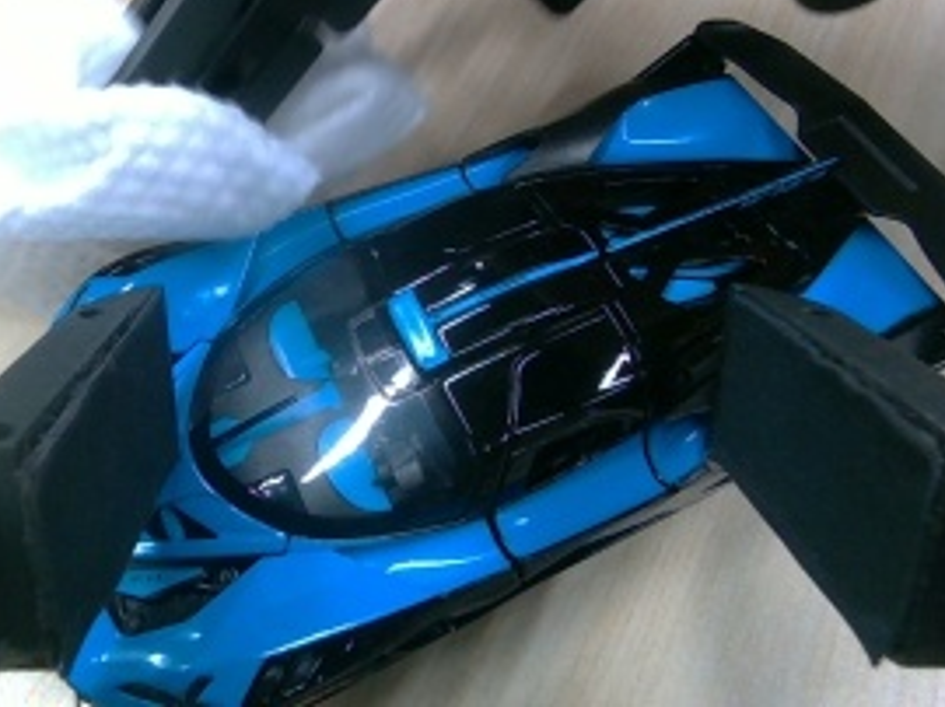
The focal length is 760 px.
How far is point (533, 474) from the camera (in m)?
0.098
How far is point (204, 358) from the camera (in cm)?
10.8
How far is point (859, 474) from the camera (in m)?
0.066
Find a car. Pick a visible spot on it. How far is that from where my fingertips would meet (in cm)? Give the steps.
Where the fingertips would meet: at (435, 337), depth: about 11.4 cm
Car: at (446, 348), depth: about 9.9 cm
Forward = object depth - fingertip depth = 9.9 - 11.4 = -1.5 cm
Right of the fingertips: about 0.0 cm
Down from the fingertips: about 0.0 cm
Distance = sqrt(forward^2 + right^2 + down^2) = sqrt((-1.5)^2 + 0.0^2 + 0.0^2) = 1.5 cm
